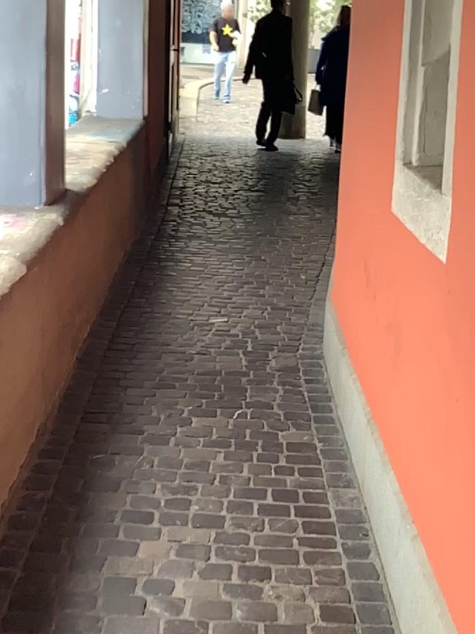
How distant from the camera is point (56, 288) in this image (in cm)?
384

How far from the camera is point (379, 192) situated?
354cm

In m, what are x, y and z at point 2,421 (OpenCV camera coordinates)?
(-0.61, 0.27, 2.95)

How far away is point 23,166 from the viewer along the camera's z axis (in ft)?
13.4

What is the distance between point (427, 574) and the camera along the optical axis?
2266 mm

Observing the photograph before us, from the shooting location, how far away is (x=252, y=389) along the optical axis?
13.7ft

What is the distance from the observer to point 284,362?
178 inches

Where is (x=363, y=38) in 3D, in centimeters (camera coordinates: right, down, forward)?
(44, -96, 401)

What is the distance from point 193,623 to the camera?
99.7 inches

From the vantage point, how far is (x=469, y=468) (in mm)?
2138

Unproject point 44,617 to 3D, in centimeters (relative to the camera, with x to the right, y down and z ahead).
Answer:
(-44, 68, 254)

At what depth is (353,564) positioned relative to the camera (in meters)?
2.82
